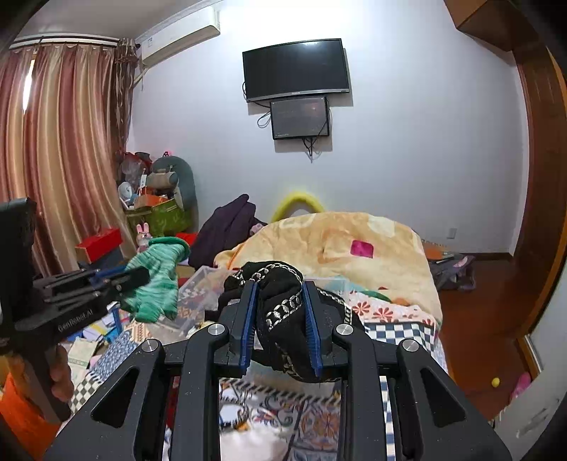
i need the depth for point (371, 94) Answer: 46.3 inches
I want to know how far point (119, 149) is from the camera. Answer: 63.6 inches
How far off is point (127, 84) from whoever took this picture? Answer: 55.5 inches
